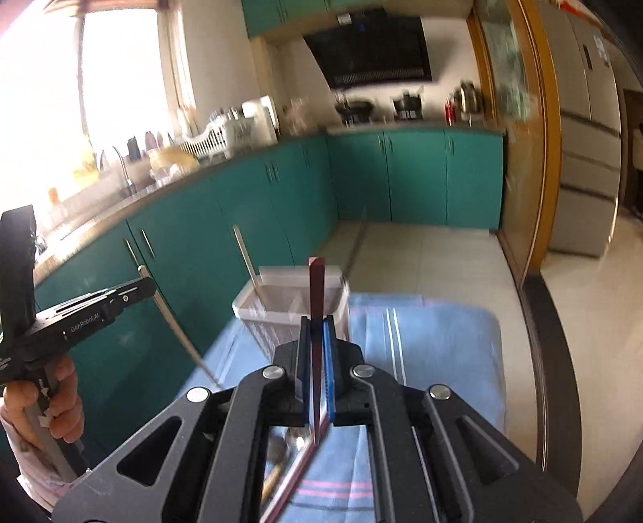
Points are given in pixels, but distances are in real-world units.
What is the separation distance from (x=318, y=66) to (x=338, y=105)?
566 millimetres

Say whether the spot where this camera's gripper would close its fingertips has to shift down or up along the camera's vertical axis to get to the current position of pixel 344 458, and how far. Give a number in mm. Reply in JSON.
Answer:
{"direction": "down", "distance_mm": 225}

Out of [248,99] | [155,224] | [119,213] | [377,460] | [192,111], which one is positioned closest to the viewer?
[377,460]

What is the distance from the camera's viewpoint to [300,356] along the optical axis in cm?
9.1

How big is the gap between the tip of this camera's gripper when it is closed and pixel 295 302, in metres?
0.23

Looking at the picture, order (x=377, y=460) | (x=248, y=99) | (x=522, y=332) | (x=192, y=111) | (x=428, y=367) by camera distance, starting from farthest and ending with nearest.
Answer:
(x=248, y=99)
(x=192, y=111)
(x=522, y=332)
(x=428, y=367)
(x=377, y=460)

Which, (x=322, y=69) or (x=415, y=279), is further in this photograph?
(x=322, y=69)

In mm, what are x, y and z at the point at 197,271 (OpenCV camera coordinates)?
(-430, 35, 813)

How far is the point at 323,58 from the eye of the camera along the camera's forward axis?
1.49 m

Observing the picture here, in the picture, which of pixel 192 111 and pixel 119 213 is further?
pixel 192 111

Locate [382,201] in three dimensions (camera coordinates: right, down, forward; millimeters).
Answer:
(477, -443, 1751)

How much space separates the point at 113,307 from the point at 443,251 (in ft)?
5.38

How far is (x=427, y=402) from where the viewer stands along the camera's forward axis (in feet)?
0.20

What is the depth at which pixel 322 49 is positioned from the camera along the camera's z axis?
4.598ft

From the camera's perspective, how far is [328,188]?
1732mm

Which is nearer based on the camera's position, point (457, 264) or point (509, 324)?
point (509, 324)

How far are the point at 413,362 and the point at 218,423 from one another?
0.37 meters

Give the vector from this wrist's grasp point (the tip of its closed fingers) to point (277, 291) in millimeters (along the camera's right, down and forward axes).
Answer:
(-61, 6, 225)

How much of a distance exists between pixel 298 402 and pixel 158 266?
77.3 cm

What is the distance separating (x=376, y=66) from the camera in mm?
1452

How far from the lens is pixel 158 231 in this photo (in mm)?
652

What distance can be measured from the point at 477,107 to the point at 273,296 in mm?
2038

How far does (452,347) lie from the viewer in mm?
358

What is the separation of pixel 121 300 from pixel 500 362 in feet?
1.65

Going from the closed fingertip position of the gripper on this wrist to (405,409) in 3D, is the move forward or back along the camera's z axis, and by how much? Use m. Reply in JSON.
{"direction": "back", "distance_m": 0.070}

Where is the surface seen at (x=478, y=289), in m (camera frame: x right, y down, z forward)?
(0.860, 0.148, 1.120)

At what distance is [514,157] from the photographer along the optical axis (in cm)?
105.0
